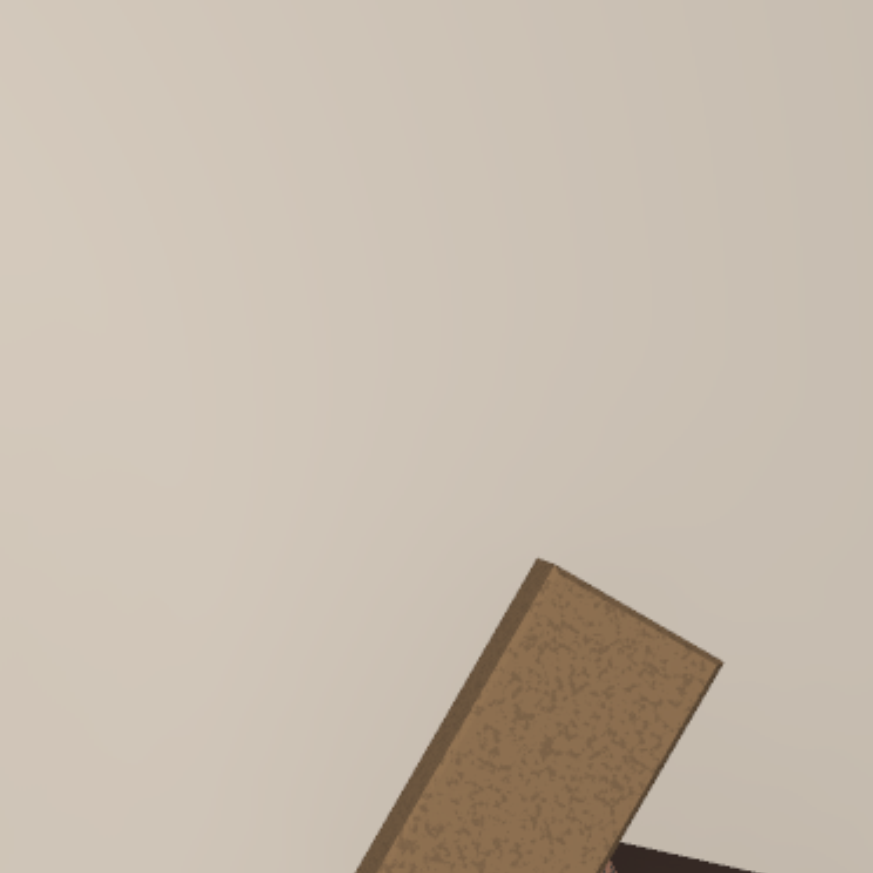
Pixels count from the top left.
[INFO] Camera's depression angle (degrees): 86
